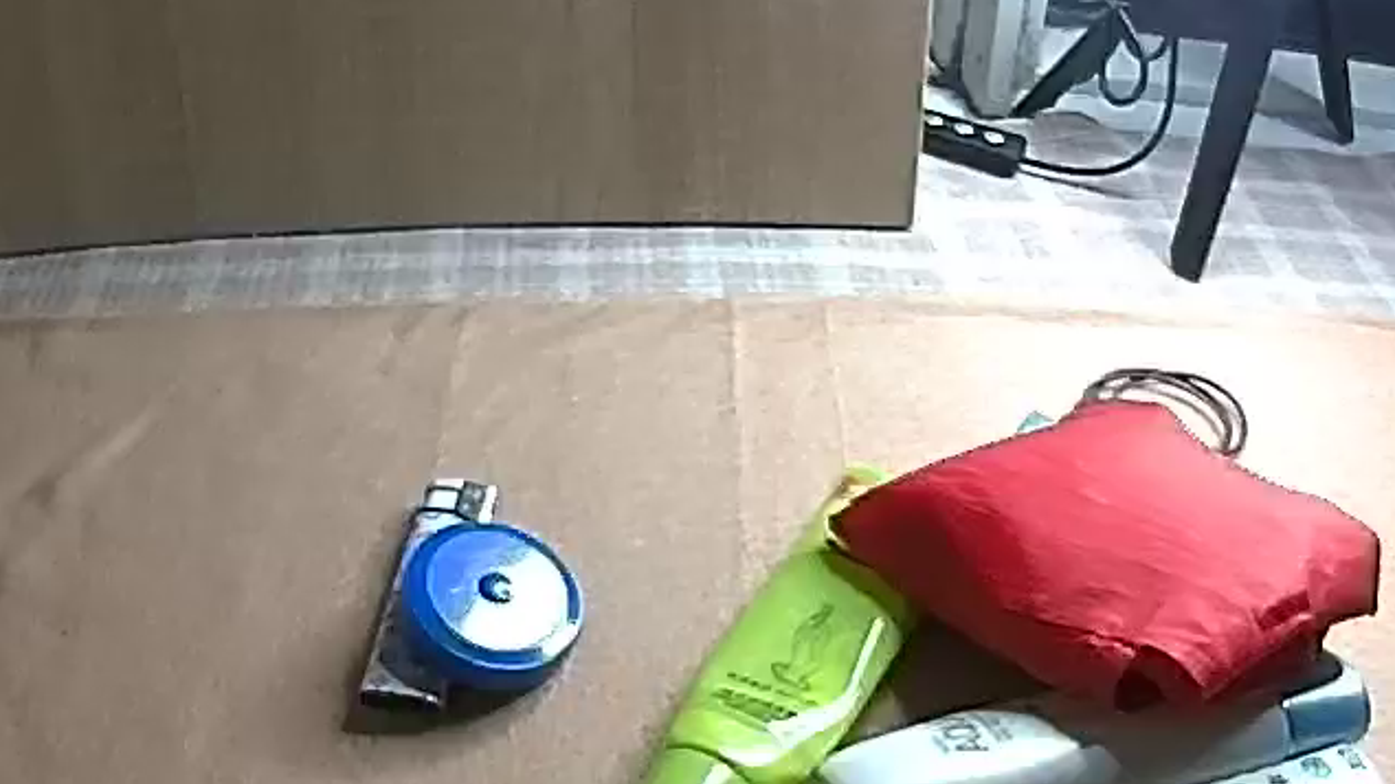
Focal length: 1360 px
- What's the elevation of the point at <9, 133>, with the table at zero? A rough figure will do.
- 5 cm
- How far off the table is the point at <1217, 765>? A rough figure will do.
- 3 cm
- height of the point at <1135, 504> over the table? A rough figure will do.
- 5 cm
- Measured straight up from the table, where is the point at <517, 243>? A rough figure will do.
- 0 cm
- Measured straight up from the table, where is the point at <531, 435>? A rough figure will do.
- 0 cm
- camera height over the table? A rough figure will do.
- 28 cm
